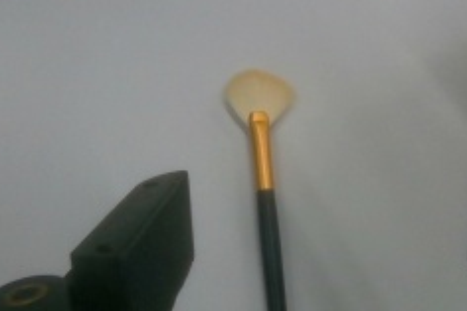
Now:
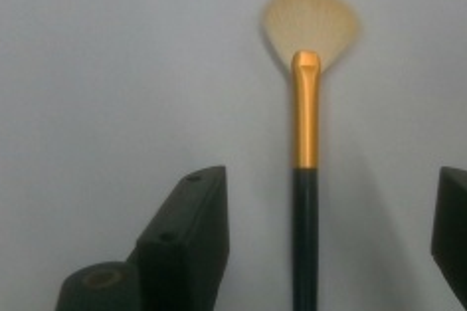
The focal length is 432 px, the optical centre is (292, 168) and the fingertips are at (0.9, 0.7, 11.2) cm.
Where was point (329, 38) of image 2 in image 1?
[273, 103]
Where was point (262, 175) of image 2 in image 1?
[231, 203]
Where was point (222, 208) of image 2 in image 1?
[182, 214]
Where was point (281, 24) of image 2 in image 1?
[239, 95]
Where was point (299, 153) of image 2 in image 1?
[259, 181]
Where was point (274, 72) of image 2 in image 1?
[235, 129]
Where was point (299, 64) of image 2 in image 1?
[253, 120]
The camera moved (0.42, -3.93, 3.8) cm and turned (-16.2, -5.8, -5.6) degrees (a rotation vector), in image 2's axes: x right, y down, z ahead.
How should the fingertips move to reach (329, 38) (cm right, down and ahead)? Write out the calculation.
Same point in image 1: (273, 103)
Lens distortion: small
With the camera's turn undone = (273, 103) rotated by (16.2, 5.8, 5.6) degrees = (331, -31)
Parallax in y = -31 − 38 = -69 px
Pixels from centre = -31 − 168 = -199 px
Depth = (focal length × move down − pixels from centre × move ahead) ÷ parallax = (432 × (-3.93) − (-199) × 3.8) ÷ (-69) = (-1697.76 − (-756.2)) ÷ (-69) = -941.56 ÷ (-69) = 13.6 cm
Right of the camera = (x − centre x) × depth ÷ focal length = (329 − 292) × 13.6 ÷ 432 = 1.2 cm
Down from the camera = (y − centre y) × depth ÷ focal length = (38 − 168) × 13.6 ÷ 432 = -4.1 cm
From the fingertips = (right, down, depth) − fingertips = (1.2, -4.1, 13.6) − (0.9, 0.7, 11.2) = (0.3, -4.8, 2.4) cm
Is that point where the fingertips would close? no
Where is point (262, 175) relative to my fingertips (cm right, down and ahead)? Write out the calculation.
Same point in image 1: (231, 203)
Lens distortion: small
With the camera's turn undone = (231, 203) rotated by (16.2, 5.8, 5.6) degrees = (278, 76)
Parallax in y = 76 − 175 = -99 px
Pixels from centre = 76 − 168 = -92 px
Depth = (focal length × move down − pixels from centre × move ahead) ÷ parallax = (432 × (-3.93) − (-92) × 3.8) ÷ (-99) = (-1697.76 − (-349.6)) ÷ (-99) = -1348.16 ÷ (-99) = 13.6 cm
Right of the camera = (x − centre x) × depth ÷ focal length = (262 − 292) × 13.6 ÷ 432 = -0.9 cm
Down from the camera = (y − centre y) × depth ÷ focal length = (175 − 168) × 13.6 ÷ 432 = 0.2 cm
From the fingertips = (right, down, depth) − fingertips = (-0.9, 0.2, 13.6) − (0.9, 0.7, 11.2) = (-1.8, -0.5, 2.4) cm
Is that point where the fingertips would close? no
